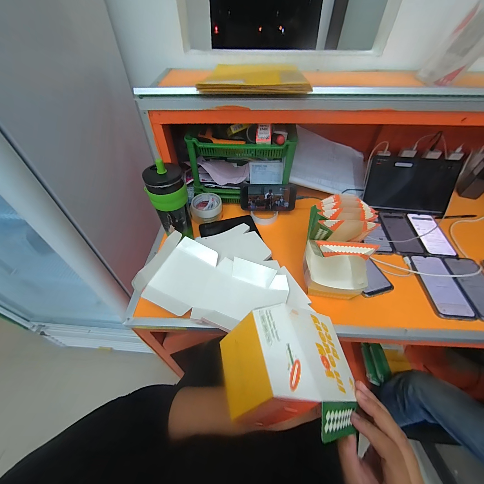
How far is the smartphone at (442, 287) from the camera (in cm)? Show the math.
Edge pixels: (420, 256), (460, 319)
Actual size across the view ≈ 17.9 cm
Size in pixels = √((460 - 420)² + (319 - 256)²) = 75 px
Focal length ≈ 220 px
Distance = focal length × actual size / size in pixels = 220 × 17.9 / 75 = 52.5 cm
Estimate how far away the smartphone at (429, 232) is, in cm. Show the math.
Edge pixels: (407, 214), (456, 255)
Actual size across the view ≈ 18.8 cm
Size in pixels = √((456 - 407)² + (255 - 214)²) = 64 px
Distance = focal length × actual size / size in pixels = 220 × 18.8 / 64 = 64.6 cm
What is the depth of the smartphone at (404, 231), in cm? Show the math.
Edge pixels: (380, 212), (424, 254)
Actual size across the view ≈ 17.9 cm
Size in pixels = √((424 - 380)² + (254 - 212)²) = 61 px
Distance = focal length × actual size / size in pixels = 220 × 17.9 / 61 = 64.6 cm
